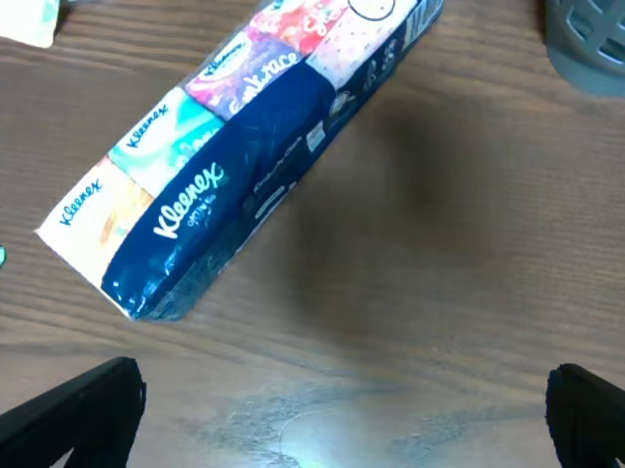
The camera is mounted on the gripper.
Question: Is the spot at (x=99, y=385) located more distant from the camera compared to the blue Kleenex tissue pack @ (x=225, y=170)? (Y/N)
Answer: N

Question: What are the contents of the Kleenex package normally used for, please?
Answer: Wiping noses or hands

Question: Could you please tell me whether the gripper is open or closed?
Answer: The gripper is open, with its two fingers far apart.

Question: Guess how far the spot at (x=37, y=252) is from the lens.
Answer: It's about 28.2 cm away.

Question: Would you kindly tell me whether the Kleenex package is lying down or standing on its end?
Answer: Lying down

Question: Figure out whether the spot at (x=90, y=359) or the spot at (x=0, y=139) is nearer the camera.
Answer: Pretty sure it's the spot at (x=90, y=359).

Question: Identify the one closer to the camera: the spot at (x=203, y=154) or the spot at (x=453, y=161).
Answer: The spot at (x=203, y=154) sits closer.

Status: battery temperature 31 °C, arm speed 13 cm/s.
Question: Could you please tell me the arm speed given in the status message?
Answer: 13 cm/s

